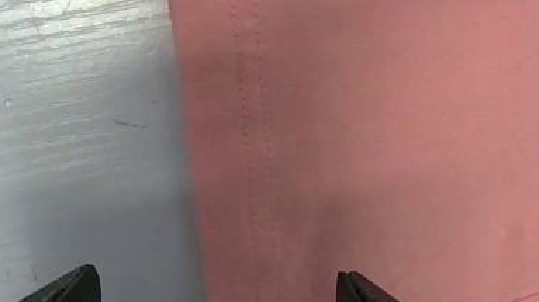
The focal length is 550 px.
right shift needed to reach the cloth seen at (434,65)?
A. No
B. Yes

B. Yes

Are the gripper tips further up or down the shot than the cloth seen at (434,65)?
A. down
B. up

A. down

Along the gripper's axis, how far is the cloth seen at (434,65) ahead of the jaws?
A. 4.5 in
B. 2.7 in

B. 2.7 in

